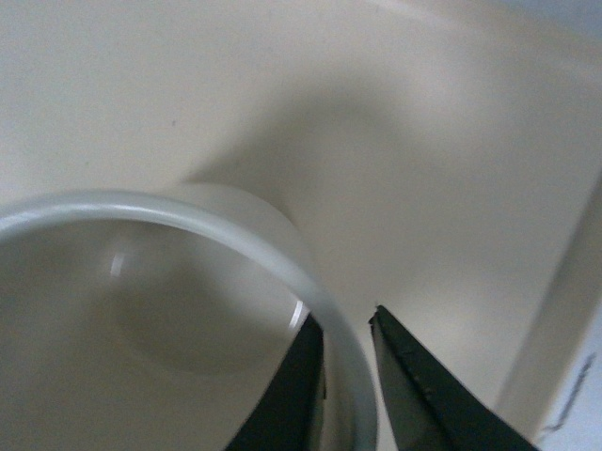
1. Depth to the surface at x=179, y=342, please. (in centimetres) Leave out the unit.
14.7
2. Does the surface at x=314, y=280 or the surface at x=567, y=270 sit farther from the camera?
surface at x=567, y=270
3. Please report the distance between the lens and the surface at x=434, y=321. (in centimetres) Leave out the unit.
15.7
